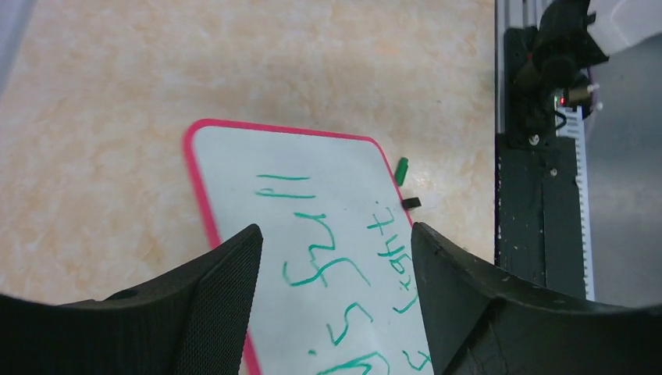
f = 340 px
Along where the gripper points, the separation between its tips and the whiteboard at <300, 181> is 11.3 cm.
Aligning the TCP with the whiteboard at <300, 181> requires a shift to the left.
